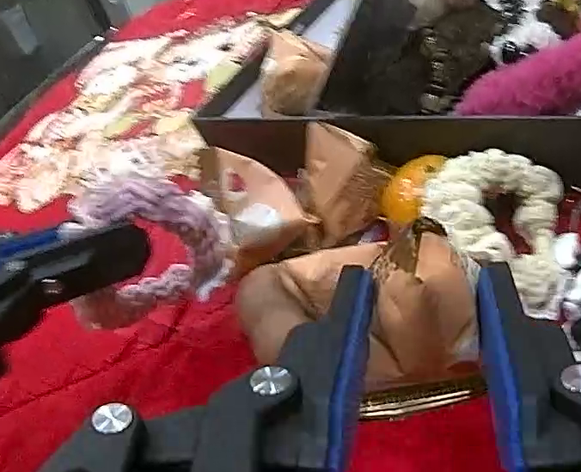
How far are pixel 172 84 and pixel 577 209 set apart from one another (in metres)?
0.370

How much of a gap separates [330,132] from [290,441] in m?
0.165

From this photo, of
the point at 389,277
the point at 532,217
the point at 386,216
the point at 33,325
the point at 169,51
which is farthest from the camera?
the point at 169,51

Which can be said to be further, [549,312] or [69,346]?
[69,346]

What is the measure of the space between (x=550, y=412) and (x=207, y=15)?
59.0 cm

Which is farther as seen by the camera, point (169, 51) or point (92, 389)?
point (169, 51)

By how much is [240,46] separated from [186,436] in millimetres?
431

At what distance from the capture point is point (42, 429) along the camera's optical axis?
22.8cm

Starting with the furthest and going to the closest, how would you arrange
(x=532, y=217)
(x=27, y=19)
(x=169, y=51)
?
(x=27, y=19), (x=169, y=51), (x=532, y=217)

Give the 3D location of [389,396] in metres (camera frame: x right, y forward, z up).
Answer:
(0.023, 0.129, -0.041)

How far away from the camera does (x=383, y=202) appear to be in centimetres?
21.9

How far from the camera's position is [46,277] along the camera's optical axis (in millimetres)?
152

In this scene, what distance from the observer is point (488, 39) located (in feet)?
0.827

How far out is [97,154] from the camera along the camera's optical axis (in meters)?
0.413

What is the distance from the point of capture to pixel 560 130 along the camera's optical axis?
7.02 inches

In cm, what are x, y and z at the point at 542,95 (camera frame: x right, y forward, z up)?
(9.5, 17.9, 5.3)

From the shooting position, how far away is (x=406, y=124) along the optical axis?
0.712ft

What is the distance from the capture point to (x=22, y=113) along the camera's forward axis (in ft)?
2.089

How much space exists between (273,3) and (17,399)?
44.5 centimetres

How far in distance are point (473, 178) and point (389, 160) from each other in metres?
0.061

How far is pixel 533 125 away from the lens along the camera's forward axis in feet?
0.604

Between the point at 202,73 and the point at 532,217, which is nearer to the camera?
the point at 532,217

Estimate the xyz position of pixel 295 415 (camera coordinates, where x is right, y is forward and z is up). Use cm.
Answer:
(0.0, 8.2, -2.9)
